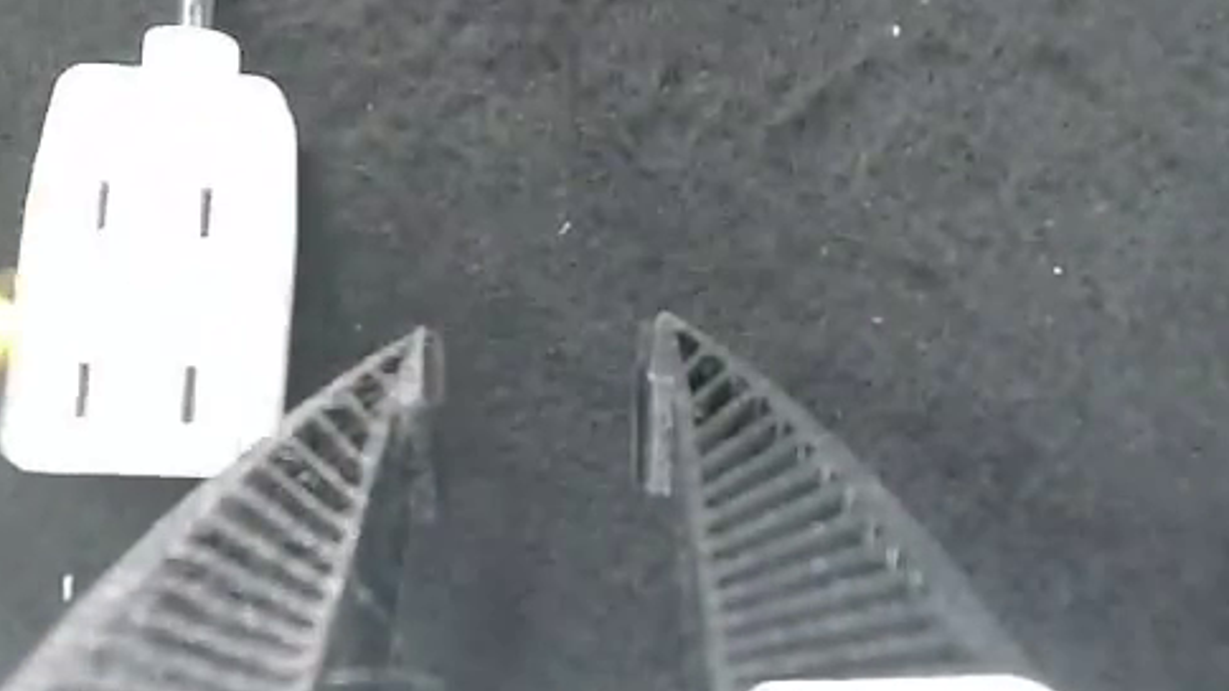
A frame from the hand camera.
Input: Okay, and how long is the white plastic two-prong plug seen at (156, 247)?
Output: It's 5.6 centimetres long.
Input: Tell me the width of the white plastic two-prong plug seen at (156, 247) in the real world.
Output: About 3.2 centimetres, judging by the image.
Input: Distance of the white plastic two-prong plug seen at (156, 247) from the lens?
Output: I'd estimate 13.7 centimetres.
